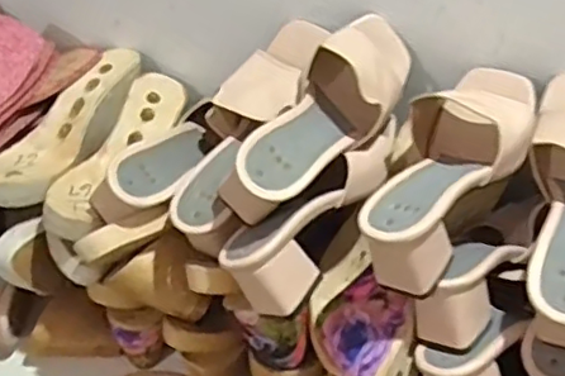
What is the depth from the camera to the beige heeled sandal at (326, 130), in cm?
60.0
